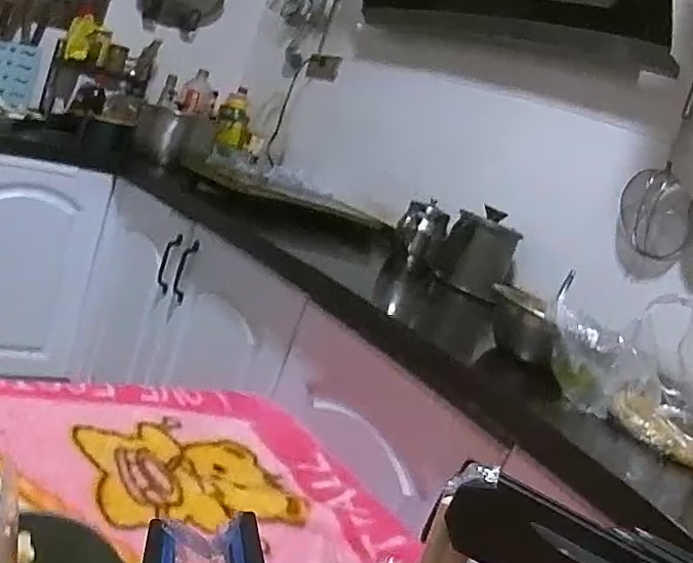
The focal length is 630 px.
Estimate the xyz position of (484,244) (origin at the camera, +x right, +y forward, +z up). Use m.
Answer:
(0.266, 1.199, 0.076)

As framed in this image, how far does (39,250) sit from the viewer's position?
4.648 ft

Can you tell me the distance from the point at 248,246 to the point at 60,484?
0.58 metres

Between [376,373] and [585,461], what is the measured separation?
311 millimetres

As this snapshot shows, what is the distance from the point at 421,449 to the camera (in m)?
0.71

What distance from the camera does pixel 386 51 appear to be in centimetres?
167.9

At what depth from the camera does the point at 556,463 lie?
0.57 m

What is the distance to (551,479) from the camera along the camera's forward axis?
57.9 centimetres

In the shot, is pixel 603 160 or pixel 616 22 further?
pixel 603 160

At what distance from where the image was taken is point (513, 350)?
0.79 m

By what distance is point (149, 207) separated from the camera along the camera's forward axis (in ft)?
4.38

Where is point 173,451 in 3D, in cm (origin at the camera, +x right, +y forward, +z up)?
(-17.2, 60.2, -17.0)

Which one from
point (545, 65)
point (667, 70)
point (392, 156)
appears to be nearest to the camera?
point (667, 70)

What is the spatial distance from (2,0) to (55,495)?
5.806ft

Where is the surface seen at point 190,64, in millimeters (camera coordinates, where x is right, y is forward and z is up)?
(-489, 2018, 750)

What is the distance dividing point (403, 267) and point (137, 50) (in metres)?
1.26

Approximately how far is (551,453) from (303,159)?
1412 millimetres

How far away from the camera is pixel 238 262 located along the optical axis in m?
1.05

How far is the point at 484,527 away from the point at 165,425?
0.58 m

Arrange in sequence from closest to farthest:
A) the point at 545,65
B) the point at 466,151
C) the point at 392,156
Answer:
1. the point at 545,65
2. the point at 466,151
3. the point at 392,156

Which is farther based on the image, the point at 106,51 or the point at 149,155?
the point at 106,51

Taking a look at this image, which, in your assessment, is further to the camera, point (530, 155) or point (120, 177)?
point (120, 177)

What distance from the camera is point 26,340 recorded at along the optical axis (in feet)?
4.85
